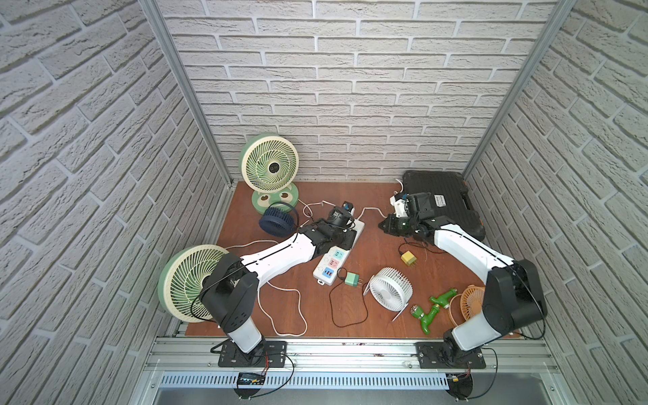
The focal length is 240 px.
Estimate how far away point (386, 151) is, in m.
1.13
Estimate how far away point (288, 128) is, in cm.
103.9
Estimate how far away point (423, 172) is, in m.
1.17
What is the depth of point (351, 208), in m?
0.79
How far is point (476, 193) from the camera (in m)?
1.16
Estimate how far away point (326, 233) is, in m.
0.67
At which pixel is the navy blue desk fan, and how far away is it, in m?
(276, 221), 0.929 m
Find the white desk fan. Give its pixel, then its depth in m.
(390, 289), 0.767 m
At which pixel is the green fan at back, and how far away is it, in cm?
(269, 162), 93.0 cm
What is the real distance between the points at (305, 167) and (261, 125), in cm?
28.4
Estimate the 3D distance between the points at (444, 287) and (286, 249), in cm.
65.5
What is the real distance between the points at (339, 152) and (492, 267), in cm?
80.1
